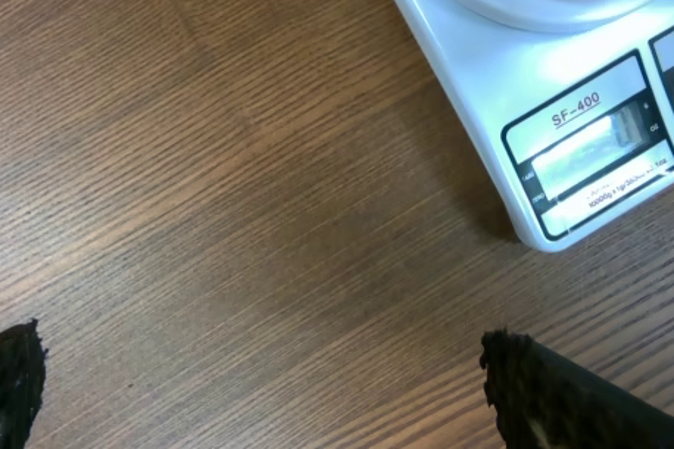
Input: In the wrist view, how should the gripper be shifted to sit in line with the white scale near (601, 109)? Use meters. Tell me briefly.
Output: 0.134 m to the right and 0.014 m up, roughly.
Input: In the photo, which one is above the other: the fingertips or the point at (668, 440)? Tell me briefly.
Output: The fingertips appear above the point at (668, 440) in the photo.
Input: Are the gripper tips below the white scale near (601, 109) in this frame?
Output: Yes.
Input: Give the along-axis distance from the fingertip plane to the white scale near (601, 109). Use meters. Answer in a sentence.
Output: I'd say 0.119 m.
